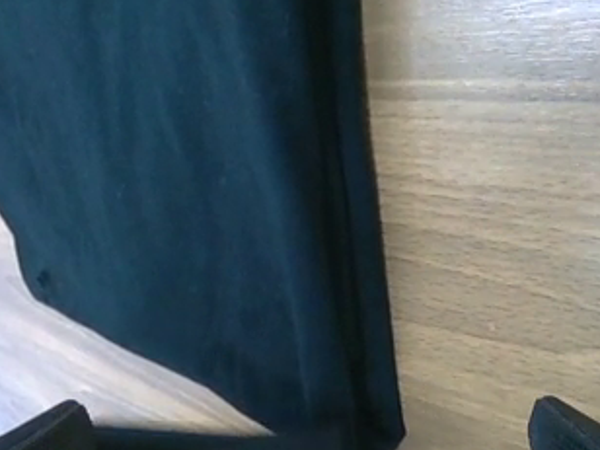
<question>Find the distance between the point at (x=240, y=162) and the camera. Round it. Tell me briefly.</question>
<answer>Close to 24 centimeters.</answer>
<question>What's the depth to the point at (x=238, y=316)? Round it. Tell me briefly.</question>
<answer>Estimated at 27 centimeters.</answer>
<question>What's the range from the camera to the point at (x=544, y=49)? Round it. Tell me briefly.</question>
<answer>It's about 17 centimeters away.</answer>
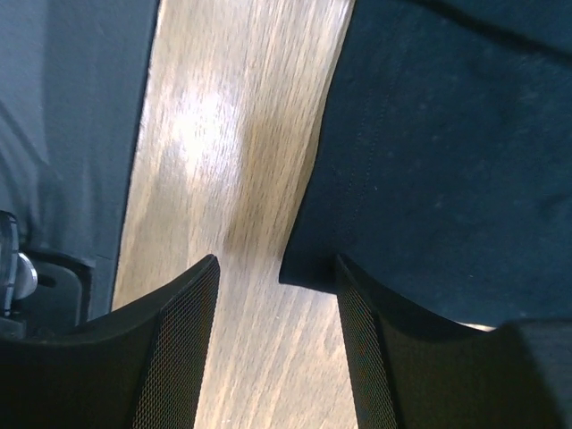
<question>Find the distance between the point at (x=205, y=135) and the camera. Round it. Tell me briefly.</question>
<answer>Close to 14 centimeters.</answer>
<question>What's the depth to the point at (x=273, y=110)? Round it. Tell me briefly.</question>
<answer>Estimated at 14 centimeters.</answer>
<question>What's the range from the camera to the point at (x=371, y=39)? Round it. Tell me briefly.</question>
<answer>It's about 12 centimeters away.</answer>
